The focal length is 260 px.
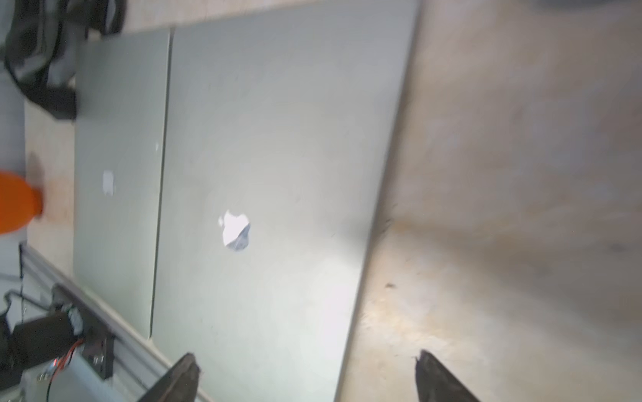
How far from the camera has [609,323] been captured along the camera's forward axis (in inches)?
4.43

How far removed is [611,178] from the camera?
0.362 ft

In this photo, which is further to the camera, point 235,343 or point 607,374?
point 235,343

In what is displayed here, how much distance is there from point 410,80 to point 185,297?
0.831ft

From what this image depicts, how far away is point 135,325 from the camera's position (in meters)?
0.288

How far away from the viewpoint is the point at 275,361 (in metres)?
0.194

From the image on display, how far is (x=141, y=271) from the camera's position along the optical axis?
27.7 centimetres

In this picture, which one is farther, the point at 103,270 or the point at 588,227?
the point at 103,270

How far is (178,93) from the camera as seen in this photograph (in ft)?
0.746

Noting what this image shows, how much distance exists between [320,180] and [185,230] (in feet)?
0.500

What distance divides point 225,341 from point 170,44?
0.252 meters

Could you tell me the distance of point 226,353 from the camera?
0.713 feet

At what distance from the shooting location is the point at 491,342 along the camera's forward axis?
132mm

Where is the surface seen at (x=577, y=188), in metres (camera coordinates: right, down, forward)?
(0.109, -0.005, 0.115)

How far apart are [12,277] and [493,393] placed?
79.1 centimetres

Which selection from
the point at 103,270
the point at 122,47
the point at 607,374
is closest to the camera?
the point at 607,374

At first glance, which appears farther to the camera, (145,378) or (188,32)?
(145,378)

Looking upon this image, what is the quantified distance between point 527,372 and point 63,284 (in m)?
0.577

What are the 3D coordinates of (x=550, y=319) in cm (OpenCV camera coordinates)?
(10.4, 5.0, 12.1)

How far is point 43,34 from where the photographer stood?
28.5 cm

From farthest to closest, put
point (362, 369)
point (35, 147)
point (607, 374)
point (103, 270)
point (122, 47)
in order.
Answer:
point (35, 147) → point (103, 270) → point (122, 47) → point (362, 369) → point (607, 374)

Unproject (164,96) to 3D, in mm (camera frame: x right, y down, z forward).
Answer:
(-147, -91, 236)
